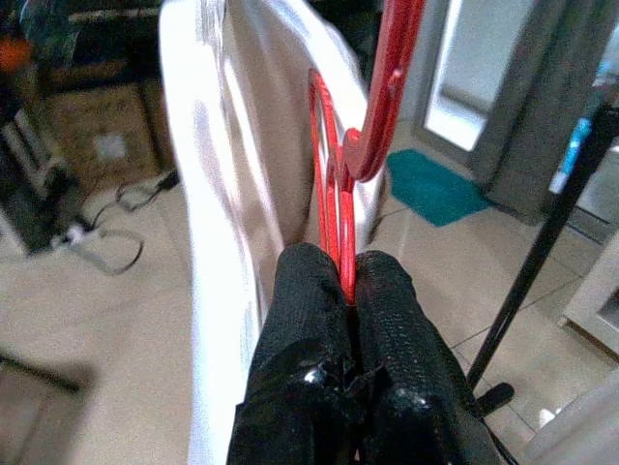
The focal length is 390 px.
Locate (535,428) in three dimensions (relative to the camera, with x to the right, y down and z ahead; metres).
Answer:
(0.506, 0.450, 0.874)

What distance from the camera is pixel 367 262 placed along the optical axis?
0.284 feet

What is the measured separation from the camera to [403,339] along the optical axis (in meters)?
0.06

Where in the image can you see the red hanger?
[334, 165]

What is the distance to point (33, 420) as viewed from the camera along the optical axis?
34.55 inches

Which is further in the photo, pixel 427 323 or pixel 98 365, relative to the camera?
pixel 98 365

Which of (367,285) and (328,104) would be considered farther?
(328,104)

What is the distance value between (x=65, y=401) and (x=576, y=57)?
1545mm

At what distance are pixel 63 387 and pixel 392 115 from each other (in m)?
1.11

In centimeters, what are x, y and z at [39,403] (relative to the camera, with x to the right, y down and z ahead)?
(-61.8, 40.5, 90.1)

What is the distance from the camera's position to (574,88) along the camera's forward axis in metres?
1.09

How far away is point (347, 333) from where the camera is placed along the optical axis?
0.07 metres

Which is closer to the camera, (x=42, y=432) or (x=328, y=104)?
(x=328, y=104)

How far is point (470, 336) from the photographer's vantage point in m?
1.06

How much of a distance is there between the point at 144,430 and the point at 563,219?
904mm

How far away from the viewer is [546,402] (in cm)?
91.9

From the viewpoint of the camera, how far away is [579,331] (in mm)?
1034

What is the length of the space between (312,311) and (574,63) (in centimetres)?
130.6
